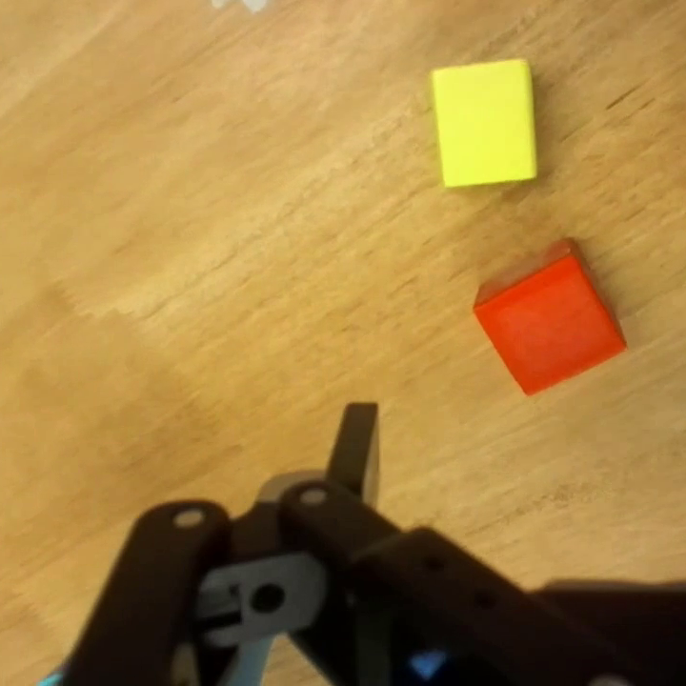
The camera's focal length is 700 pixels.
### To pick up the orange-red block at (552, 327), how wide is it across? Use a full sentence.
The orange-red block at (552, 327) measures 3.7 centimetres across.

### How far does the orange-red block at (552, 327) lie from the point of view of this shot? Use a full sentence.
The photo places the orange-red block at (552, 327) at a depth of 22.1 centimetres.

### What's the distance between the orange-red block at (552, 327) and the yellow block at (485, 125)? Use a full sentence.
Between the orange-red block at (552, 327) and the yellow block at (485, 125), the distance is 6.5 centimetres.

